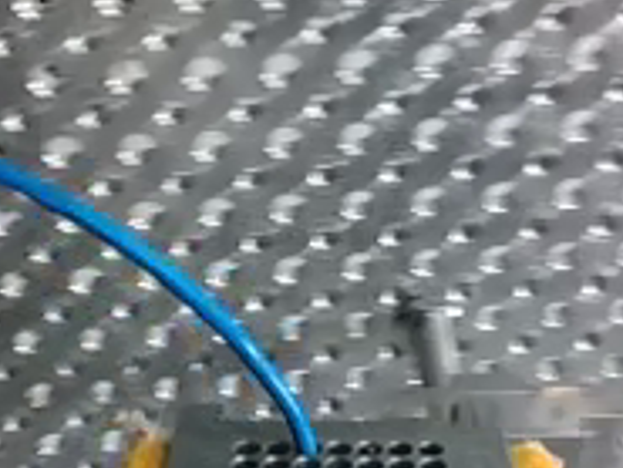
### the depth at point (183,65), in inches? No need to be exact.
Approx. 11 inches

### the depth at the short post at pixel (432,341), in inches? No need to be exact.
Approx. 11 inches

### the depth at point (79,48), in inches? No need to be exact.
Approx. 10 inches

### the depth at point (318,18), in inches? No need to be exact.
Approx. 10 inches

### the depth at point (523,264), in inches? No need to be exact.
Approx. 12 inches

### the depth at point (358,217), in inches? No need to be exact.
Approx. 11 inches

